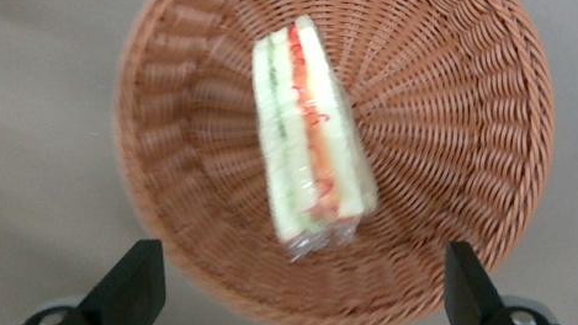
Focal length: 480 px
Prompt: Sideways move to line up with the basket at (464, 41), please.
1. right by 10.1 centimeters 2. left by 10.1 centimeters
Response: 1. right by 10.1 centimeters

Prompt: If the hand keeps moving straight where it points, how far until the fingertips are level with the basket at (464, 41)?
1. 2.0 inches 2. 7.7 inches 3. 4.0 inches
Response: 2. 7.7 inches

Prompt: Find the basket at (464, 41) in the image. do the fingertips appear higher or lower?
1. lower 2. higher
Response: 1. lower

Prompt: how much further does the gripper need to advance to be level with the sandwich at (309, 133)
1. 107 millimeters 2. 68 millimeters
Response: 1. 107 millimeters

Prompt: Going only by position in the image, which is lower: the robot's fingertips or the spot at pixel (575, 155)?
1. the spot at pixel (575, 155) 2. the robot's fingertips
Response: 2. the robot's fingertips

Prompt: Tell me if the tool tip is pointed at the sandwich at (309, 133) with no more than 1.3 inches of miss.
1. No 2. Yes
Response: 2. Yes

